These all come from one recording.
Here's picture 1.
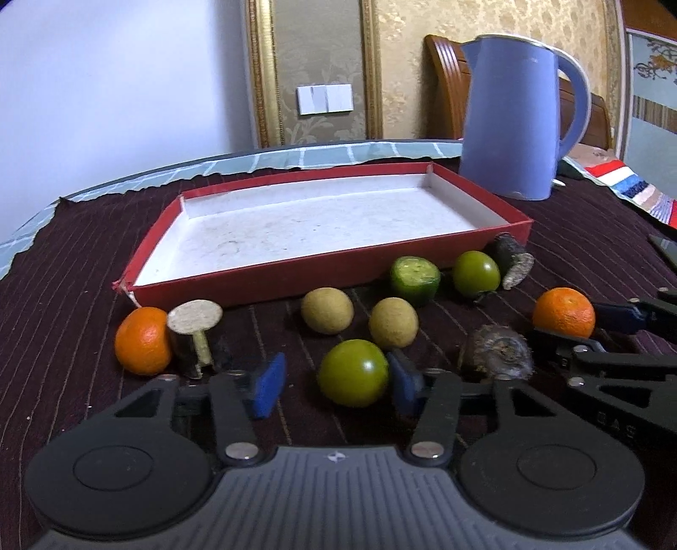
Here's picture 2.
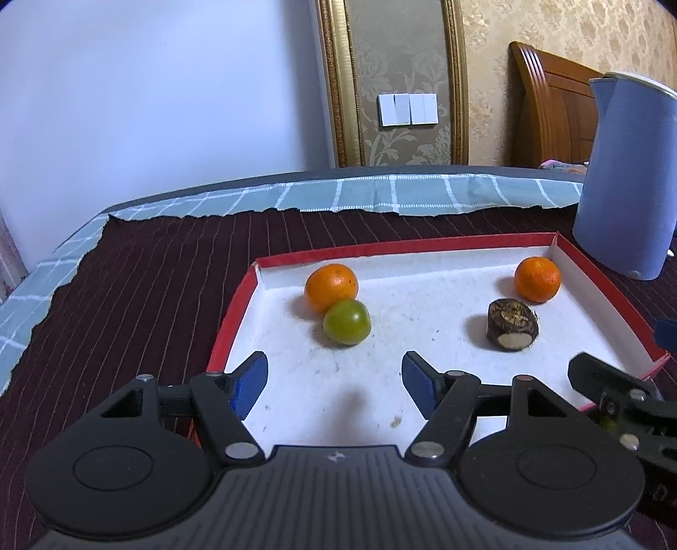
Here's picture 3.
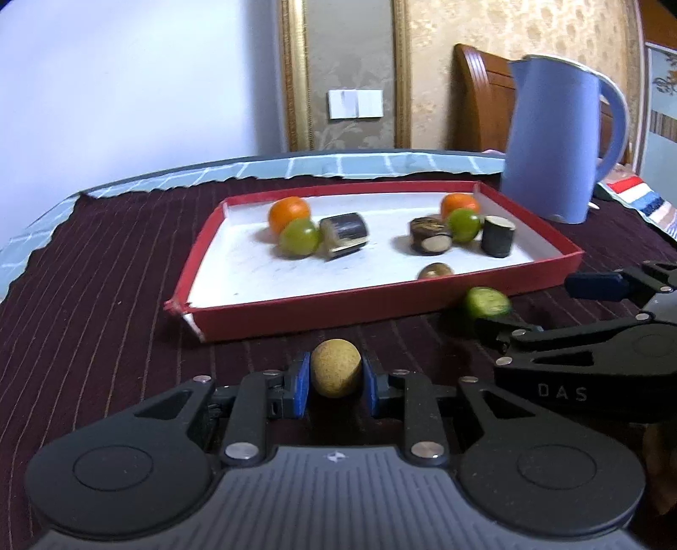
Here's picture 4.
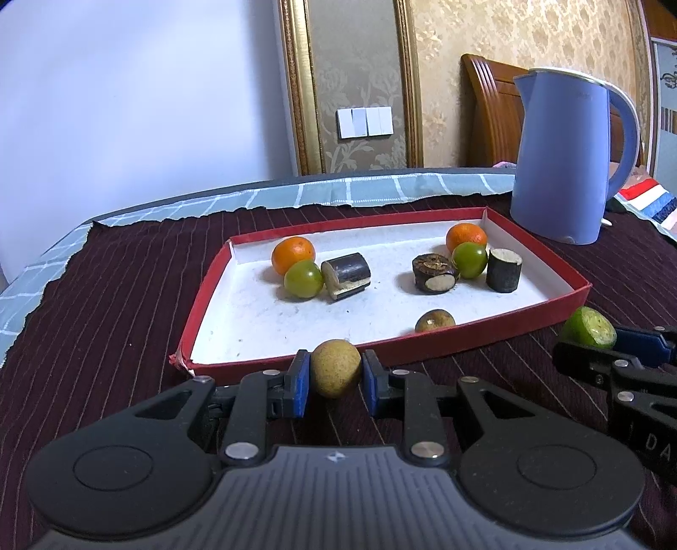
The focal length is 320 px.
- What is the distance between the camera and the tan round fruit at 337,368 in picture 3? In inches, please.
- Somewhere near 5.5 inches.
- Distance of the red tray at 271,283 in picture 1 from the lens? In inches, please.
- 8.0 inches from the camera.
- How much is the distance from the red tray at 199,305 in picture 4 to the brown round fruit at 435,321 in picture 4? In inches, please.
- I'd say 7.0 inches.
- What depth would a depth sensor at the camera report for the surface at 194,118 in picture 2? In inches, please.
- The surface at 194,118 in picture 2 sits about 29.5 inches away.
